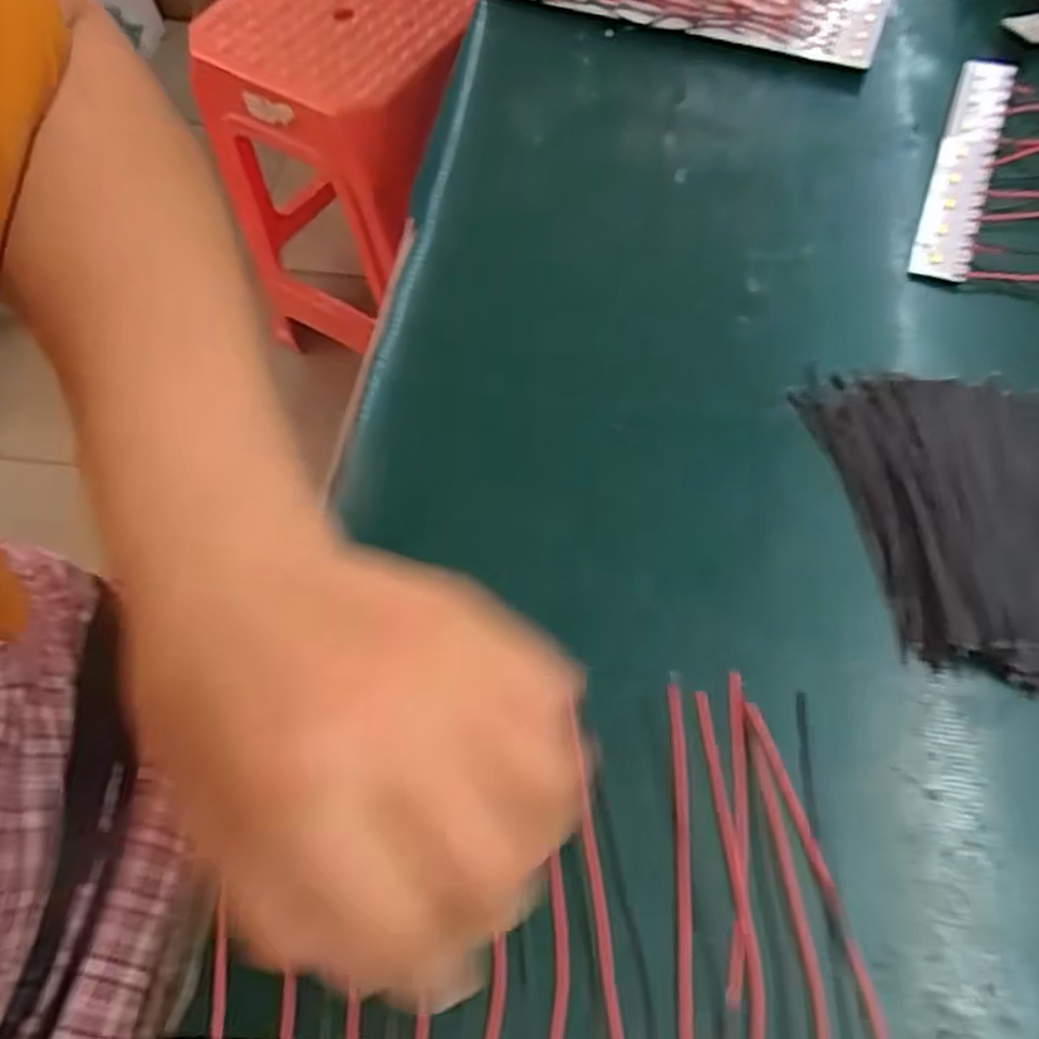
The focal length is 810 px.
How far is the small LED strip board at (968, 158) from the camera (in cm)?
39.3
